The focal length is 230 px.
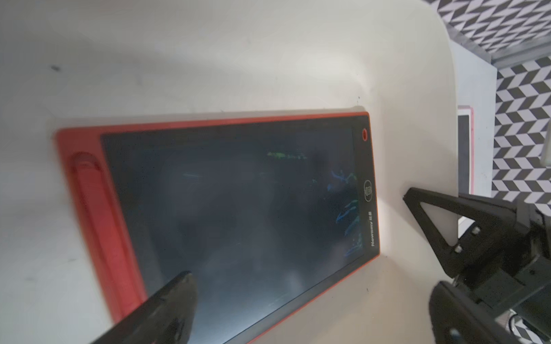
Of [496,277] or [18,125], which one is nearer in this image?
[18,125]

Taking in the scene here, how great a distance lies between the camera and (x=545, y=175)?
0.515m

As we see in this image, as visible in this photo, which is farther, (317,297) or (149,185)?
(317,297)

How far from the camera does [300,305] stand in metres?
0.201

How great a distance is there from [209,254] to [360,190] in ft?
0.529

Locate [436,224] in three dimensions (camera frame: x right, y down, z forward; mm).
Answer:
(154, 48, 211)

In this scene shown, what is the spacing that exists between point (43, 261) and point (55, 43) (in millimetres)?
97

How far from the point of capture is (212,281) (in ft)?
0.513

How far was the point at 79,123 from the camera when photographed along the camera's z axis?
0.392 feet

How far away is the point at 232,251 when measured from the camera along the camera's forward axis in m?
0.164

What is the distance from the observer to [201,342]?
0.153 meters

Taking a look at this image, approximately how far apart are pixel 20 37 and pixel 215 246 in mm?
135

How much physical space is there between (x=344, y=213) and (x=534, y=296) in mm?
140

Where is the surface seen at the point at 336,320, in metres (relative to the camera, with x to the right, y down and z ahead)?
(0.057, 0.130, 0.205)

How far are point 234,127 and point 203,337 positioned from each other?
137 mm

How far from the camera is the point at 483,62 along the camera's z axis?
0.493 m

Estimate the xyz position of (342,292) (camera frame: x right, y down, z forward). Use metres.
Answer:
(0.068, 0.115, 0.223)

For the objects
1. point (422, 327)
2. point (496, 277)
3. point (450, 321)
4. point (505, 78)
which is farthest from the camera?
point (505, 78)

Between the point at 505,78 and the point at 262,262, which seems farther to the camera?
the point at 505,78

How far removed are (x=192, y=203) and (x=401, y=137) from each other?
20.0cm

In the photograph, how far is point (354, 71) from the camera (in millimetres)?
211

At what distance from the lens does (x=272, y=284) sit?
0.184 m

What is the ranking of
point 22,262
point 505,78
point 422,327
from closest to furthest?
point 22,262 → point 422,327 → point 505,78
